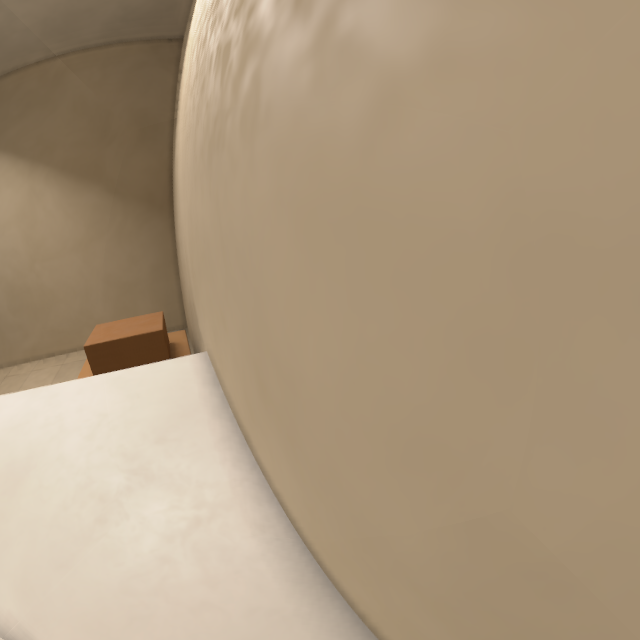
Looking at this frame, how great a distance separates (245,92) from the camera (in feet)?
0.396

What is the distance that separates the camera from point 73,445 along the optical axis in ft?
0.884

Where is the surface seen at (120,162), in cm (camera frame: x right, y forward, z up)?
(-138.7, 137.2, 109.5)

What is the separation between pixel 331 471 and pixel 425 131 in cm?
12.4

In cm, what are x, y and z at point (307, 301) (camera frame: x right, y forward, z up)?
(-0.4, 9.9, 0.7)

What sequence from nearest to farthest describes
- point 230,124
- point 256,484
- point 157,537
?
1. point 230,124
2. point 157,537
3. point 256,484

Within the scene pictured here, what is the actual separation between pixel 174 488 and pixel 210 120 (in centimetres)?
40.1

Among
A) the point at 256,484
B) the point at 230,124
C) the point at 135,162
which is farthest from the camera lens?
the point at 135,162

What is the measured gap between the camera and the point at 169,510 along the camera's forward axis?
22.0 centimetres

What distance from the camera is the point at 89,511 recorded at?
185 mm

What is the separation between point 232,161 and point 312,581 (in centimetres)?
33.4

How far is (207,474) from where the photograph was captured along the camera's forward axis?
27.7 cm

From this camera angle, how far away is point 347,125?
60mm

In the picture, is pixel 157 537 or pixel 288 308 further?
pixel 157 537

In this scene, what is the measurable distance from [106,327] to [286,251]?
42.05 inches

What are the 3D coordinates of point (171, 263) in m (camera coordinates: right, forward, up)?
(-1.087, 1.818, 0.414)

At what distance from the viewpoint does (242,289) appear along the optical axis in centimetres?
18.0

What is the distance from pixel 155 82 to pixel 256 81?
7.513 ft

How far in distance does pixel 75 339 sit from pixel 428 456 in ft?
7.893

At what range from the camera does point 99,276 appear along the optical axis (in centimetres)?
154.8

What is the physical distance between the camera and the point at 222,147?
0.180 m

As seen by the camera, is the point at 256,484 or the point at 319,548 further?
the point at 256,484

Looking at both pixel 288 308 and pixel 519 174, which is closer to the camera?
pixel 519 174
